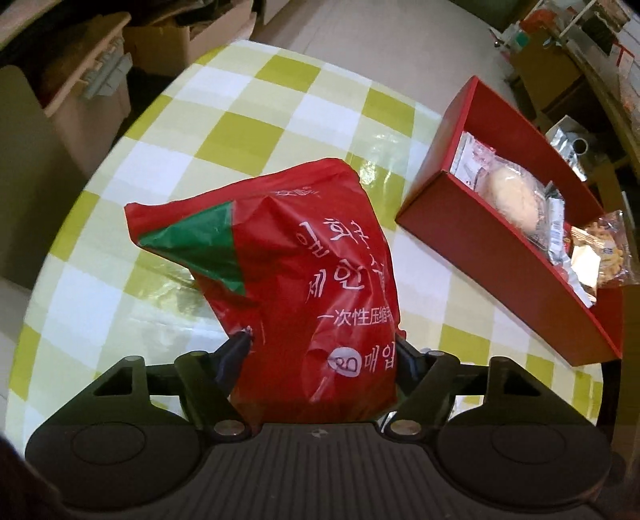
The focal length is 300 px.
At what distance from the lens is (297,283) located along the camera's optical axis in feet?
0.397

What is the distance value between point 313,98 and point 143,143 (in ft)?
0.513

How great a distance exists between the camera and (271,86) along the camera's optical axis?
0.239 meters

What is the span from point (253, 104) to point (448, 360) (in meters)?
0.242

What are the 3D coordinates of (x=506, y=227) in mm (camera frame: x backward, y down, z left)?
(-163, -27, -120)

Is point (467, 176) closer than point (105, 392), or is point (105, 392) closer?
point (105, 392)

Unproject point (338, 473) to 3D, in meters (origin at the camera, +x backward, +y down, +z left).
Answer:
(-0.046, 0.038, -0.003)

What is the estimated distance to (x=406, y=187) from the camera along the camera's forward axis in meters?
0.238

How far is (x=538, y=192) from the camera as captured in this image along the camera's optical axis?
0.192m

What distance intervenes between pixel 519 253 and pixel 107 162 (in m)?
0.313

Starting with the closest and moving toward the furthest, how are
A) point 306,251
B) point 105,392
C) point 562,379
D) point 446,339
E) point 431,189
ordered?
1. point 105,392
2. point 306,251
3. point 431,189
4. point 446,339
5. point 562,379

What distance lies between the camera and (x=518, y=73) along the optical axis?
81.5 cm

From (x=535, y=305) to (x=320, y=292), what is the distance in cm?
20.2

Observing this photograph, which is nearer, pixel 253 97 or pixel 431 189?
pixel 431 189

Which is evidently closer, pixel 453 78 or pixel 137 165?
pixel 137 165

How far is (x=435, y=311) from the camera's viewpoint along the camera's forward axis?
21.1cm

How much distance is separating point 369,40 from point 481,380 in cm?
103.0

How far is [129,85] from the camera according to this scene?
353mm

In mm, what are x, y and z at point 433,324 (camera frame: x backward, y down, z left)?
(-207, 40, -84)

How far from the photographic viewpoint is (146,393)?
0.065 m

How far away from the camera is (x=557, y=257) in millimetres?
181

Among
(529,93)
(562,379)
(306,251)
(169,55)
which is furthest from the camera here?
(529,93)

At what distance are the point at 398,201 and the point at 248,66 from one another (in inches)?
7.89
